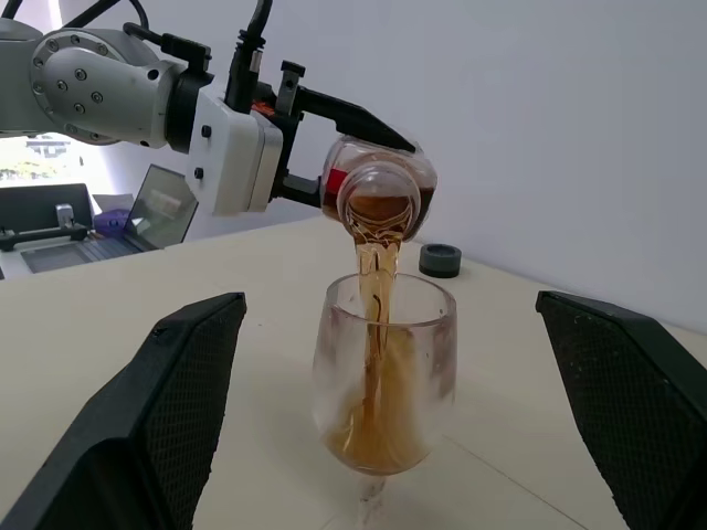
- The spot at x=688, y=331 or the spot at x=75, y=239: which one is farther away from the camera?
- The spot at x=75, y=239 is deeper.
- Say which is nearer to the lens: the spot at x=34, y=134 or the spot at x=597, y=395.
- The spot at x=597, y=395 is the nearer one.
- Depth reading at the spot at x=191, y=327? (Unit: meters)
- 0.075 m from the camera.
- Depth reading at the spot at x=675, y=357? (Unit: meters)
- Around 0.067 m.
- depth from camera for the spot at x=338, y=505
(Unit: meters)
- The spot at x=338, y=505 sits about 0.276 m away.
